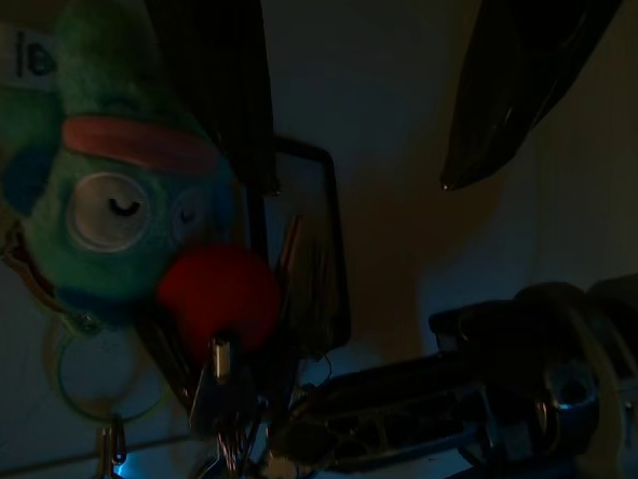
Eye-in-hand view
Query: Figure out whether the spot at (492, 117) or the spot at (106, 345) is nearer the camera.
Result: spot at (492, 117)
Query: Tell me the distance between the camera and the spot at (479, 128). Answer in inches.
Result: 3.4
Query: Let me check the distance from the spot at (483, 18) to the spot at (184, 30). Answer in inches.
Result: 2.0
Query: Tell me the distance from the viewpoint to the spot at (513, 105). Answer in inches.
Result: 3.0
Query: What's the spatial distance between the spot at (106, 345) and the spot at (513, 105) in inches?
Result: 4.9
